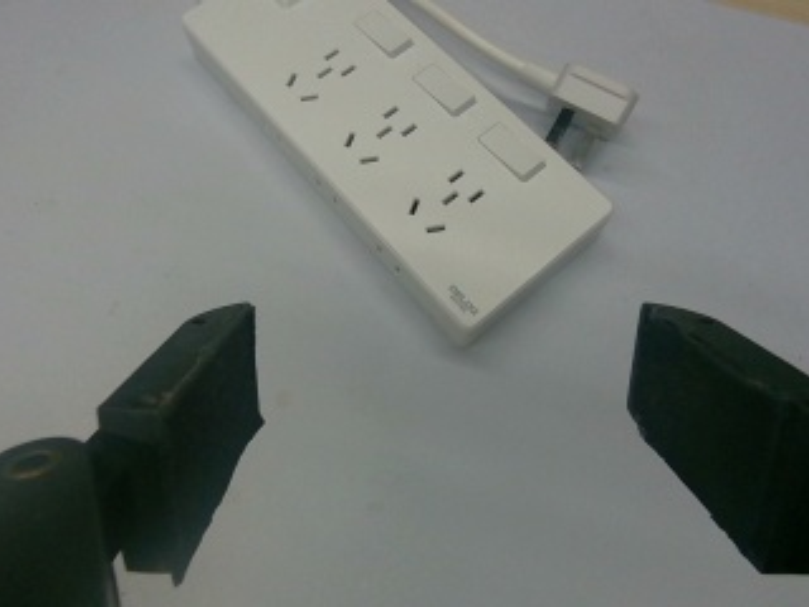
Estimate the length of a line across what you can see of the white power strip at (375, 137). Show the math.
Actual span ≈ 8.7 cm
Endpoints: (319, 189), (456, 65)
Span in pixels = √((456 - 319)² + (189 - 65)²) = 185 px
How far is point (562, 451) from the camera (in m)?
0.219
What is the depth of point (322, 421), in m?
0.225
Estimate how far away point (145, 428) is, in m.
0.066
